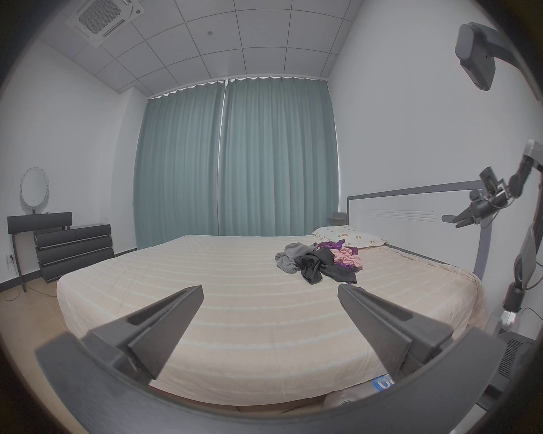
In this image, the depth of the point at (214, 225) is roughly 6.5 feet.
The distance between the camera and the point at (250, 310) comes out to 1.4 feet.
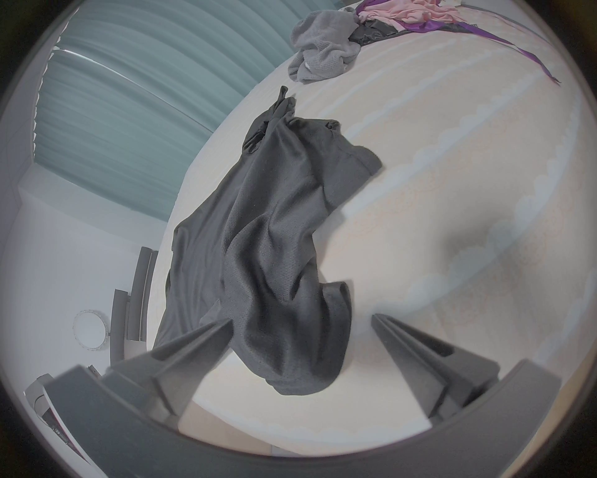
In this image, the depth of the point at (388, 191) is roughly 0.3 feet.
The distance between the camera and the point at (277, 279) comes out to 0.4 feet.
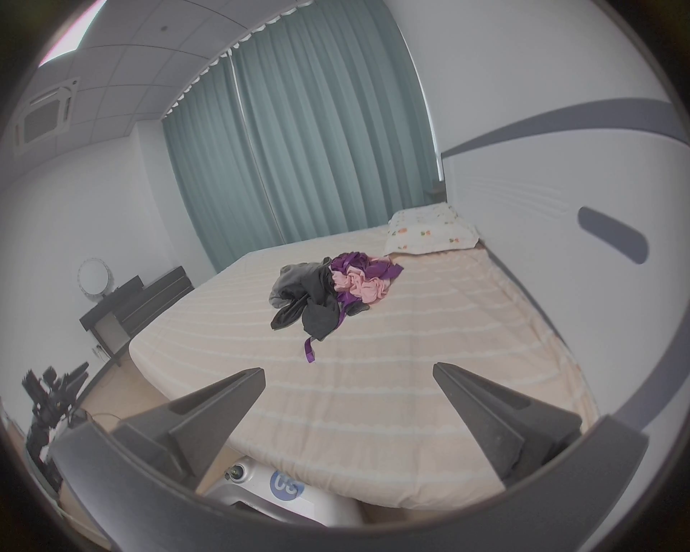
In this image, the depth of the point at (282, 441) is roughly 0.9 feet.
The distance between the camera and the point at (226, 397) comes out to 0.2 feet.
